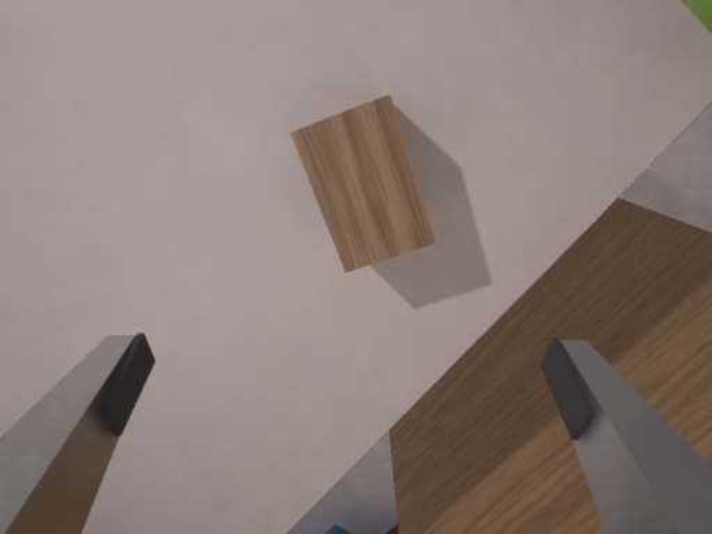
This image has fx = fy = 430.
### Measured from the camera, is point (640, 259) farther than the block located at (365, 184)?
yes

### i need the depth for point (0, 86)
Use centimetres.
Roughly 28.2 centimetres from the viewpoint.

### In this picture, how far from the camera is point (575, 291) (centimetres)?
The camera is 83.5 centimetres from point (575, 291).

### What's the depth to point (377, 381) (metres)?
I'd estimate 0.363 metres.

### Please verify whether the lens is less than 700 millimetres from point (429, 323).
yes

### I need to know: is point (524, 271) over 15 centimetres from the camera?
yes

